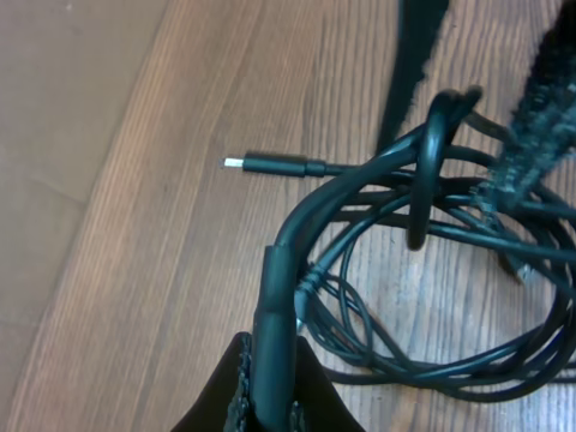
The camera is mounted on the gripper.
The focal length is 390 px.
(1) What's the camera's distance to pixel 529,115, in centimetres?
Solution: 9.0 cm
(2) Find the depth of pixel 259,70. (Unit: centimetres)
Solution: 43.6 cm
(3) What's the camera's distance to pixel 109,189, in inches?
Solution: 17.9 in
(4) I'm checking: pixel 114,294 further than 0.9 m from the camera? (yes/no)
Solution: no
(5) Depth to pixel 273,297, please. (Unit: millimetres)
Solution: 69 mm
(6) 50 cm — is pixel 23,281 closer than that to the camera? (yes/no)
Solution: yes
